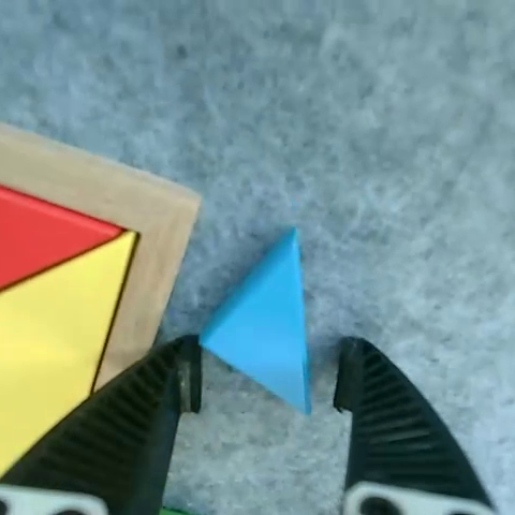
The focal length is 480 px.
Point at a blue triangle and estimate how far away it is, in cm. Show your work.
Position in the image: (266, 321)
Edges: (204, 329), (305, 320)
Size in the image = √((305 - 204)² + (329 - 320)²) = 101 px
Actual size ≈ 2.3 cm
Depth = focal length · actual size / size in the image = 480 · 2.3 / 101 = 10.9 cm
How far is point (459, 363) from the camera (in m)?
0.121
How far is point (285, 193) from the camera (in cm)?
10.5
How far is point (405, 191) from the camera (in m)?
0.105
